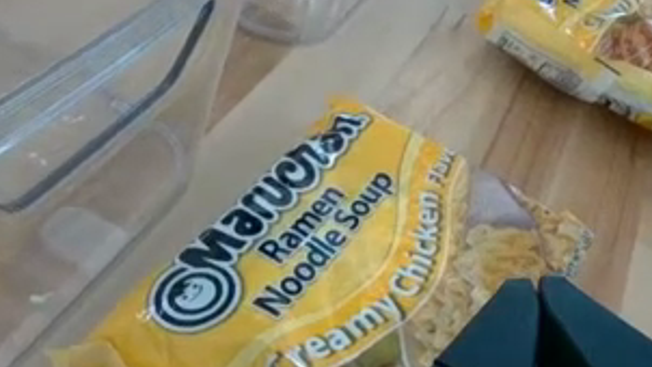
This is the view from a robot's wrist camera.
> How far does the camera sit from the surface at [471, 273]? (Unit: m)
The depth is 0.217m.
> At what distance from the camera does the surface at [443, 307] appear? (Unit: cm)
About 20.4cm from the camera.
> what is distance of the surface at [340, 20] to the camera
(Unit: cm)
Roughly 34.5cm from the viewpoint.
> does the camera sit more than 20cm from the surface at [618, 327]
no
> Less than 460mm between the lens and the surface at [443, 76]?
yes
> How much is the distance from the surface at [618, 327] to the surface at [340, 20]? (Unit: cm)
Approximately 28.3cm.
